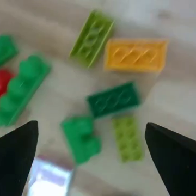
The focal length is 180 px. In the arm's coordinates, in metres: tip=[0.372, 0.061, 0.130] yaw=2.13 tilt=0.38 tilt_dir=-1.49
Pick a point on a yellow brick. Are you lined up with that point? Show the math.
Yellow brick: pixel (135, 54)
Going straight down, the gripper lands at: (117, 97)
Gap right in the image ≈ 0.019 m
Gap up in the image ≈ 0.051 m
Image right, in the arm's axes = (cos(yaw), sin(yaw)) = (cos(2.13), sin(2.13)) = (-0.531, 0.848)
Image up, in the arm's axes = (-sin(yaw), cos(yaw)) = (-0.848, -0.531)
Move = gap right * image right + gap up * image up = 0.019 * (-0.531, 0.848) + 0.051 * (-0.848, -0.531) = (-0.053, -0.011) m
Target = tip + move = (0.372, 0.061) + (-0.053, -0.011) = (0.319, 0.050) m
Length of the move = sqrt((-0.053)^2 + (-0.011)^2) = 0.054 m
Lined up (within 0.02 m)? 0.054 >= 0.02, so no
